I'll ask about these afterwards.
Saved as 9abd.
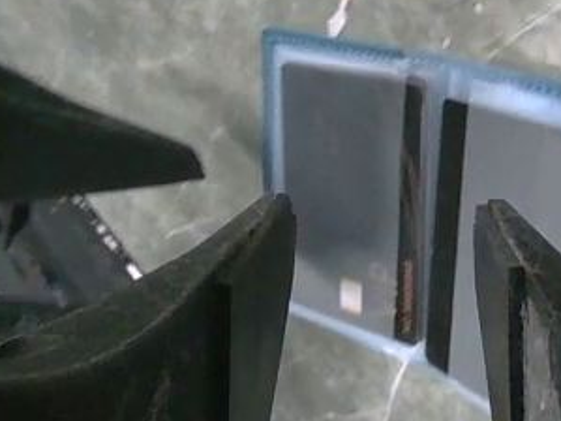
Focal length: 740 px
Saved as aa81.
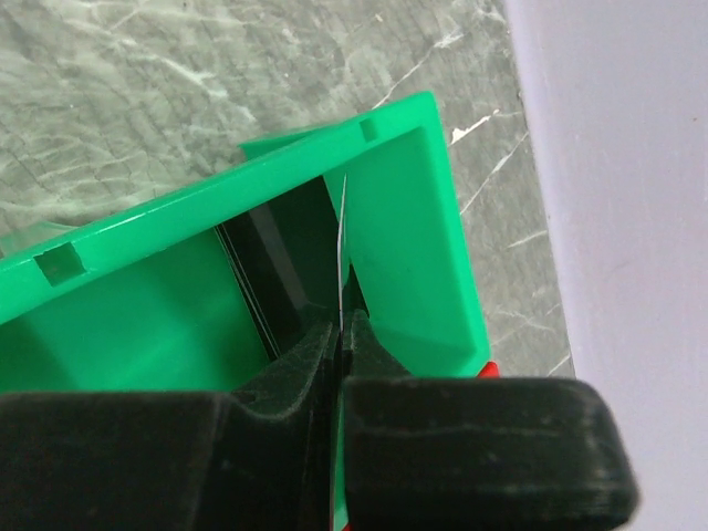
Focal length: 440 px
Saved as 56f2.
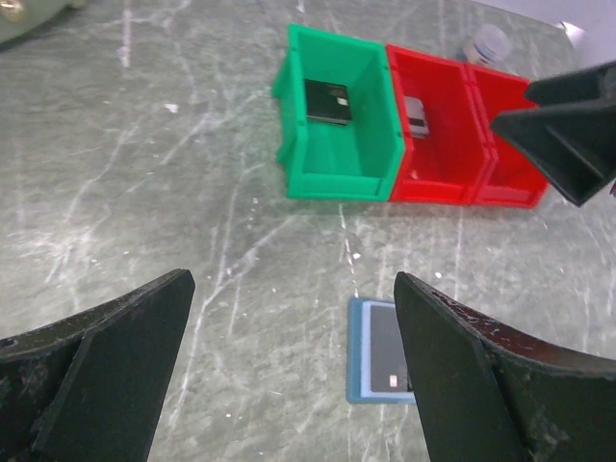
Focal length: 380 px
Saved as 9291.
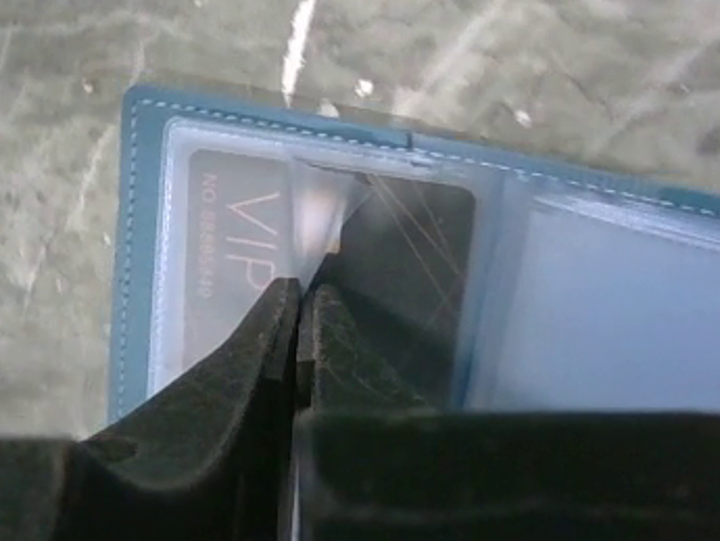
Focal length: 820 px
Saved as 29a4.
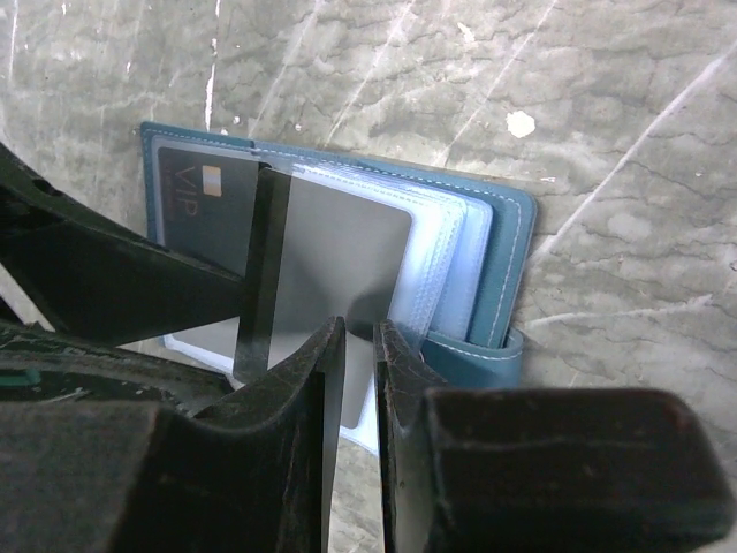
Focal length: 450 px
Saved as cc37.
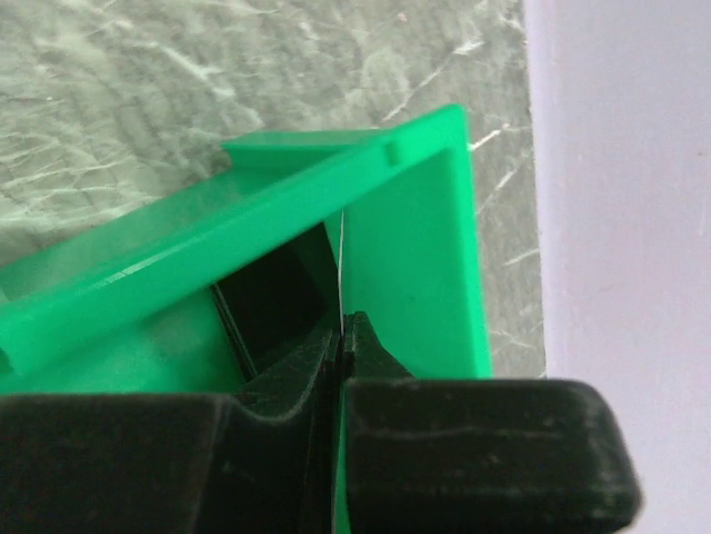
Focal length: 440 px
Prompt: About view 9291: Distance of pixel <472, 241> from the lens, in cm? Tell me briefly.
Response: Maybe 15 centimeters.

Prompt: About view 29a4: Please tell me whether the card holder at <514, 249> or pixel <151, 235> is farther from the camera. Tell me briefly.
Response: Pixel <151, 235> is farther.

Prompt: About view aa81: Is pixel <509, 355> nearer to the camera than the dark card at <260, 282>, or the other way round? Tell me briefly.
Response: The dark card at <260, 282>, I think.

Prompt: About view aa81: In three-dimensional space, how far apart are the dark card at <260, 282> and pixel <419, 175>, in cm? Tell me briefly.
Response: Estimated: 8 centimeters.

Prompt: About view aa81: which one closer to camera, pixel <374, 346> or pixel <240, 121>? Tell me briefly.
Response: Pretty sure it's pixel <374, 346>.

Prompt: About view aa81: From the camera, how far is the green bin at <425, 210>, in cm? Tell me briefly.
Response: The camera is 17 centimeters from the green bin at <425, 210>.

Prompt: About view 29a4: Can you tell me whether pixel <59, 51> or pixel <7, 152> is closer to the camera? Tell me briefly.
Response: Should be pixel <7, 152>.

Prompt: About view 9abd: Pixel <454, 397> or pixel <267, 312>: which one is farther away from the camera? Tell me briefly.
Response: Probably pixel <454, 397>.

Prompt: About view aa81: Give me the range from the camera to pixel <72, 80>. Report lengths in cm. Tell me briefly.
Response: It's about 15 centimeters away.

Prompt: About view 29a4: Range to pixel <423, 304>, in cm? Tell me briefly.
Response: Pixel <423, 304> sits about 14 centimeters away.

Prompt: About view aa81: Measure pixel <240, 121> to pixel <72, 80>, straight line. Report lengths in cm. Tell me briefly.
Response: Best guess: 6 centimeters.

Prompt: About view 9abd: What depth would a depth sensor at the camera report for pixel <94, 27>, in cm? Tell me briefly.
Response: Roughly 34 centimeters from the viewpoint.

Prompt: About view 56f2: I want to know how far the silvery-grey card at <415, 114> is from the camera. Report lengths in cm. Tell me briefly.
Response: I'd estimate 52 centimeters.

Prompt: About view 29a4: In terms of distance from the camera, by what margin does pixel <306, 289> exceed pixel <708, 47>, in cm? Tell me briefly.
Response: Pixel <306, 289> sits 6 centimeters further back.

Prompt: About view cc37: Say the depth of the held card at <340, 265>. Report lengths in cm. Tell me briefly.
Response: Around 19 centimeters.

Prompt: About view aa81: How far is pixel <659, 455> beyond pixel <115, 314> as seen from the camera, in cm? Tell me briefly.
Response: It's 31 centimeters farther away.

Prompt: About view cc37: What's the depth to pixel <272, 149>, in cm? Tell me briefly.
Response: 14 centimeters from the camera.

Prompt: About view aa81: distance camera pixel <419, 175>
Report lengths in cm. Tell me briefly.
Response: Roughly 16 centimeters.

